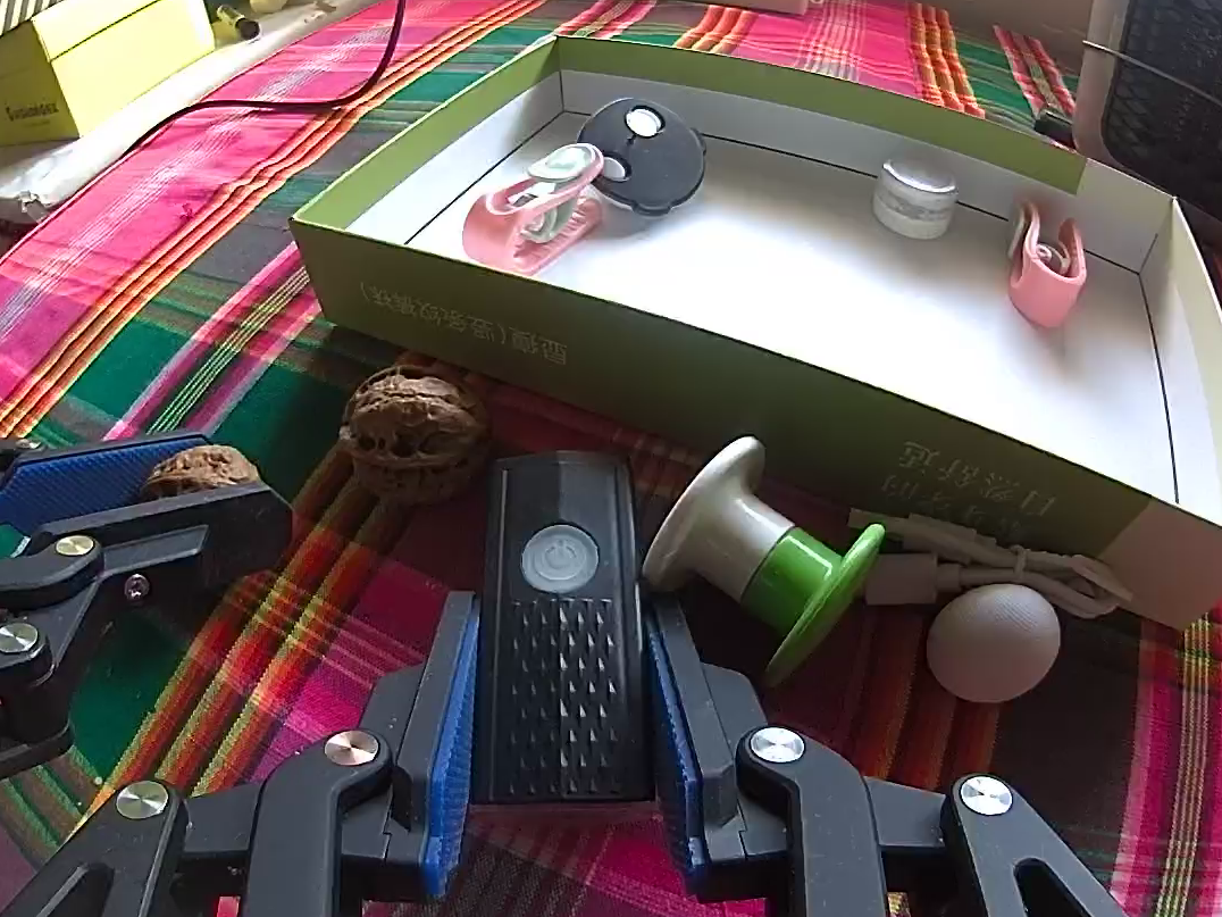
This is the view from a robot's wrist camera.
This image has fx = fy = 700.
Q: Scanning the photo from right to left, which object comes up first: the power button @ (561, 559) or the beige ball?
A: the beige ball
Q: Cropping away the half of the image without the beige ball, which half would be kept, right or left?
A: right
